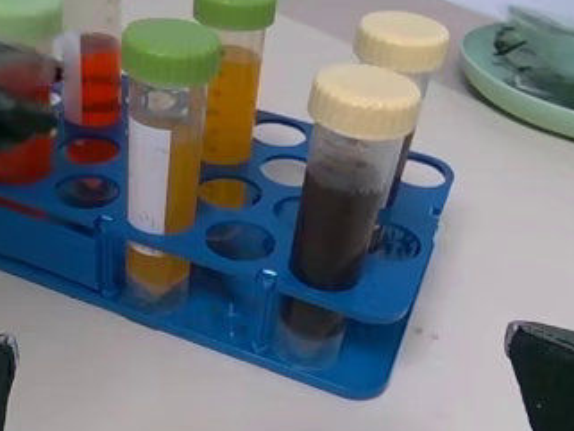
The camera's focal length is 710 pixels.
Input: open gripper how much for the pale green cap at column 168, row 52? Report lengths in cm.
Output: In reality, the pale green cap at column 168, row 52 is 3.3 cm wide.
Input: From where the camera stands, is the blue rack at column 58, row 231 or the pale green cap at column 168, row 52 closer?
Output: For the blue rack at column 58, row 231 versus the pale green cap at column 168, row 52, closer to the camera is the pale green cap.
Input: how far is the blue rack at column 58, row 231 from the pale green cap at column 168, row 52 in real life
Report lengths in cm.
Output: Straight-line distance, the pale green cap at column 168, row 52 to the blue rack at column 58, row 231: 10.4 cm.
